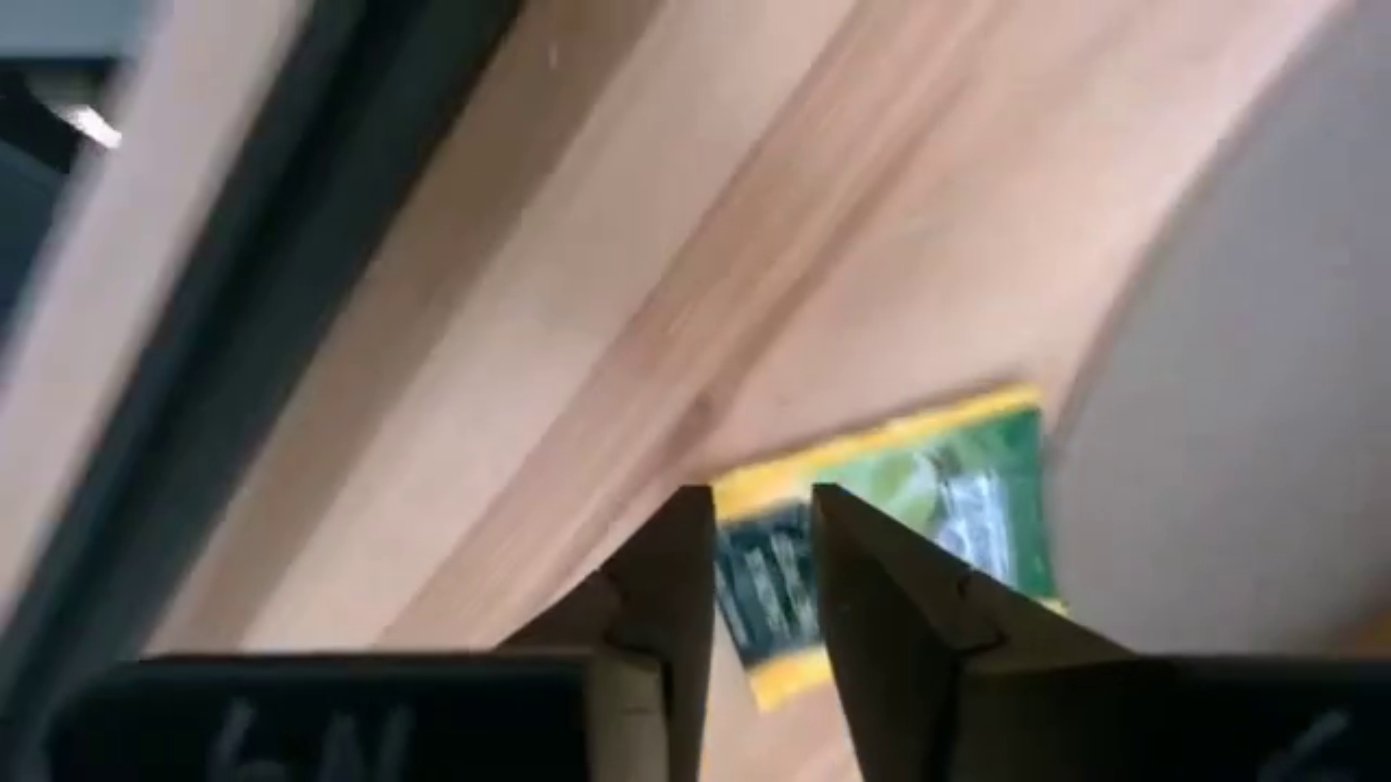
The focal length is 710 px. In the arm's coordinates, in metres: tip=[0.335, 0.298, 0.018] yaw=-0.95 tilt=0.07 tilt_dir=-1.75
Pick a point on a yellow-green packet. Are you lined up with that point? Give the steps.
Yellow-green packet: pixel (940, 465)
Where the gripper would land: (745, 435)
Gap right in the picture ≈ 0.040 m
Gap up in the picture ≈ -0.009 m
Picture right, in the arm's axes = (cos(yaw), sin(yaw)) = (cos(-0.95), sin(-0.95)) = (0.582, -0.813)
Picture up, in the arm's axes = (-sin(yaw), cos(yaw)) = (0.813, 0.582)
Move = gap right · picture right + gap up · picture up = 0.040 · (0.582, -0.813) + (-0.009) · (0.813, 0.582) = (0.016, -0.038) m
Target = tip + move = (0.335, 0.298) + (0.016, -0.038) = (0.351, 0.260) m
Length of the move = √(0.016² + (-0.038)²) = 0.041 m
Lined up (within 0.02 m)? 0.041 ≥ 0.02, so no
